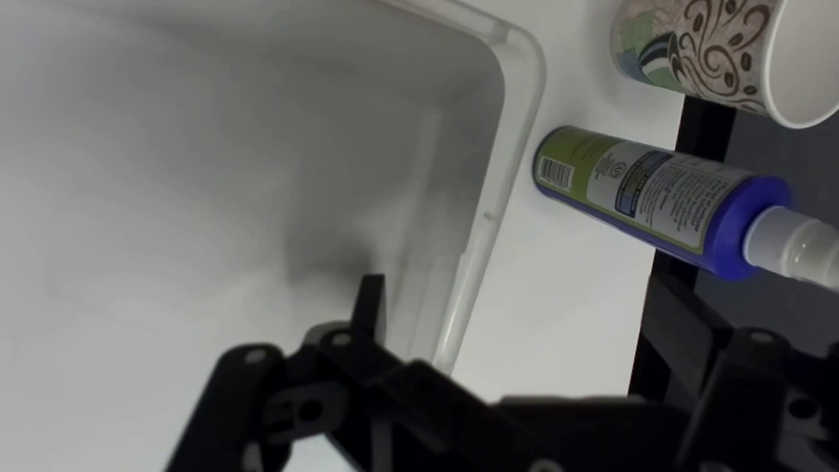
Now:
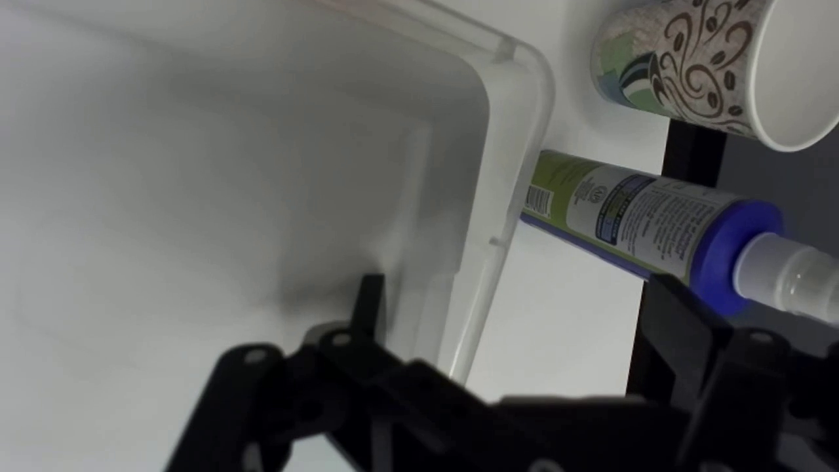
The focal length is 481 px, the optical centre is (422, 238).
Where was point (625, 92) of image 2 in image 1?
[644, 69]
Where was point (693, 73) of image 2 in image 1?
[711, 54]
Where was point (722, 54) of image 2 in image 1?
[740, 36]
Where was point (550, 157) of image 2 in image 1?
[571, 132]
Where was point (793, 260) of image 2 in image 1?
[799, 231]
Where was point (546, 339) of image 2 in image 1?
[562, 305]
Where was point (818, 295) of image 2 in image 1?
[820, 262]
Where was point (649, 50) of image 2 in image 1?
[669, 30]
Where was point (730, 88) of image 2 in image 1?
[746, 69]
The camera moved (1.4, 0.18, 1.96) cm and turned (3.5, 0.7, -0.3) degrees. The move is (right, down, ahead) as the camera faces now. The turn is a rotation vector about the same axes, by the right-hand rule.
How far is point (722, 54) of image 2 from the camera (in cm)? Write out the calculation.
Same point in image 1: (740, 36)
Lens distortion: small
Without the rotation = (740, 36) rotated by (-3.5, -0.7, 0.3) degrees = (725, 73)
Parallax in y = 73 - 54 = 19 px
Pixels from centre = 73 - 238 = -165 px
Depth = (focal length * move down - pixels from centre * move ahead) / parallax = (481 * 0.18 - (-165) * 1.96) / 19 = (86.58 - (-323.4)) / 19 = 409.98 / 19 = 21.6 cm
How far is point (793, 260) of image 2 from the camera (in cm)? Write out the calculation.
Same point in image 1: (799, 231)
Lens distortion: small
Without the rotation = (799, 231) rotated by (-3.5, -0.7, 0.3) degrees = (790, 262)
Parallax in x = 790 - 793 = -3 px, too small to triangulate
Depth ≈ 17.7 cm
